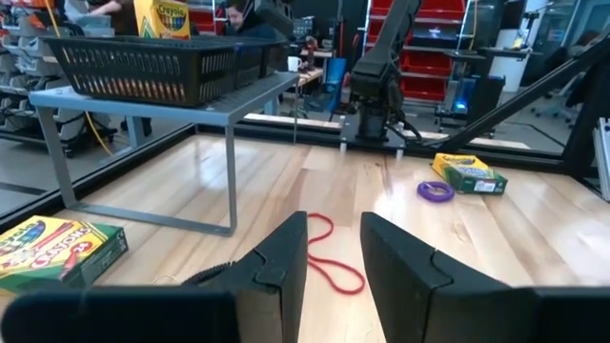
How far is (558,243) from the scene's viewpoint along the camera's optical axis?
36.0cm

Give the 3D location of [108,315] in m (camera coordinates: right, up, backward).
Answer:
(-0.023, -0.016, -0.035)

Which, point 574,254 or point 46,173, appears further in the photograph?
point 46,173

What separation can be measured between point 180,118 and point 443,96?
13.324 feet

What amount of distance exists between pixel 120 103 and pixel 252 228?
18.4 centimetres

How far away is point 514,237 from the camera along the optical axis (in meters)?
0.367

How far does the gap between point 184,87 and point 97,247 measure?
0.522ft

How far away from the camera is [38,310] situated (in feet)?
0.114

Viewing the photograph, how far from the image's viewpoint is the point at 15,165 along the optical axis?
2.257 meters

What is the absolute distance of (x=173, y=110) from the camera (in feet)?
0.937

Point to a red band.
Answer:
[325,260]

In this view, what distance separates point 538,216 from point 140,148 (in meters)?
0.601

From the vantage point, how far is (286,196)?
1.391 feet

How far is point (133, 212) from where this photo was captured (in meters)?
0.363

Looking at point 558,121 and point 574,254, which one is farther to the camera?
point 558,121

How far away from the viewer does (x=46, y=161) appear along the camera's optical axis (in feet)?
7.659

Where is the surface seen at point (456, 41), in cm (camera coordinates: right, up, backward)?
(173.2, 155.0, -357.1)

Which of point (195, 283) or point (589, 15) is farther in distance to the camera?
point (589, 15)
